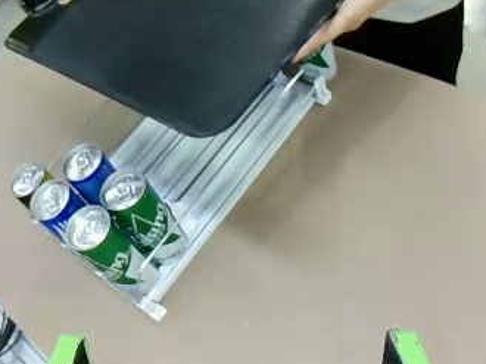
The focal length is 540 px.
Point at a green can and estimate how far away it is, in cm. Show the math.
Position in the image: (93, 236)
Endpoints: (94, 264), (125, 237)
Size in the image = sqrt((125 - 94)**2 + (264 - 237)**2) = 41 px
Real size ~ 4.3 cm
Depth = focal length * real size / size in the image = 540 * 4.3 / 41 = 56.6 cm
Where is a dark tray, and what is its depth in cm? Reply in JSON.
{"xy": [195, 14], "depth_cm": 60.3}
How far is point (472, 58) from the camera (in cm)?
186.4
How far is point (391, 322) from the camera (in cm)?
53.9
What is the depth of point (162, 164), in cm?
73.3
